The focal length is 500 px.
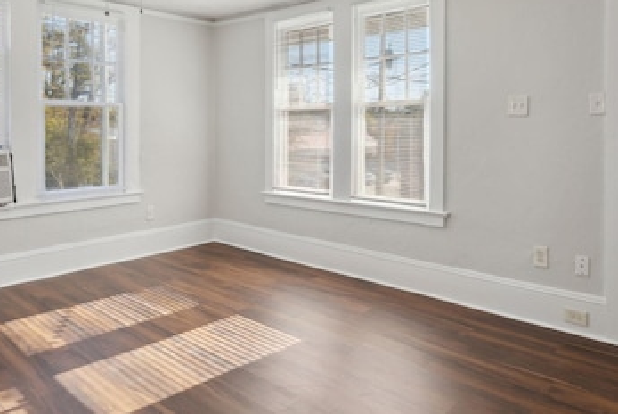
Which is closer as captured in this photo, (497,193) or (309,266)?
(497,193)

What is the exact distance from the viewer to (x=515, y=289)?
3.24 metres

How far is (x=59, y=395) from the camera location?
2.50m

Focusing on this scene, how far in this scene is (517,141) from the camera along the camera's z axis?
3.13m

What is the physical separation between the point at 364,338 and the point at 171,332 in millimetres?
1151

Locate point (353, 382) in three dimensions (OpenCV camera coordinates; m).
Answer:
(0.23, 0.83, 2.53)

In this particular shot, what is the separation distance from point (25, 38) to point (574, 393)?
4391mm

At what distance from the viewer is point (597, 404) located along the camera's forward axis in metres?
2.26

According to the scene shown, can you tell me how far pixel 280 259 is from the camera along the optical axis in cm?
477

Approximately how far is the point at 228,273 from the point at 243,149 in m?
1.39

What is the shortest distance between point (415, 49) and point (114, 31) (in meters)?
2.76

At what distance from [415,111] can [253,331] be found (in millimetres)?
1939

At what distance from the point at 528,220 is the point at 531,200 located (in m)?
0.13

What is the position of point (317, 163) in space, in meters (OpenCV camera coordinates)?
(0.09, -0.42, 4.54)

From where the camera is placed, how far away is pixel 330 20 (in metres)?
4.21

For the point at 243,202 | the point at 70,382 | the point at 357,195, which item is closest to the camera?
the point at 70,382

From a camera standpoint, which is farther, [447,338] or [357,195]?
[357,195]

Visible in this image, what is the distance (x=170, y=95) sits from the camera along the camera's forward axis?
4.99 m

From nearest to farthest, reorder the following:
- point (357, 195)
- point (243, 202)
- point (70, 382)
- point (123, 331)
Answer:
point (70, 382) < point (123, 331) < point (357, 195) < point (243, 202)

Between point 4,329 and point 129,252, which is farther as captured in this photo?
point 129,252

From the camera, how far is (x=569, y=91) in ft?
9.36

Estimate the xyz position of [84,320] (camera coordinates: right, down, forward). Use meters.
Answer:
(-1.41, 0.69, 3.41)

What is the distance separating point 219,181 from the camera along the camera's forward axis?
544 cm
